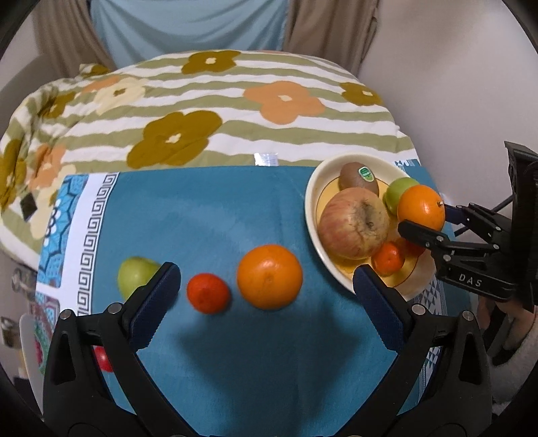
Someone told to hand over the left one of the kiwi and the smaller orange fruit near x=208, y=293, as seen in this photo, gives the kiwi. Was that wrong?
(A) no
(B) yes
(B) yes
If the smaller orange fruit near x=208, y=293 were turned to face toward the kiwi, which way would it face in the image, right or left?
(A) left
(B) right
(B) right
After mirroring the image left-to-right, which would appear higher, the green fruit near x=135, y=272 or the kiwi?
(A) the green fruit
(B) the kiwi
(B) the kiwi
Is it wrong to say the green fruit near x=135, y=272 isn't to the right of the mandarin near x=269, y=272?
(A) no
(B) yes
(A) no
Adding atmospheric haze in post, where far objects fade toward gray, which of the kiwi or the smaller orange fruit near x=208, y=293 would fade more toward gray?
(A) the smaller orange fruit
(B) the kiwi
(B) the kiwi
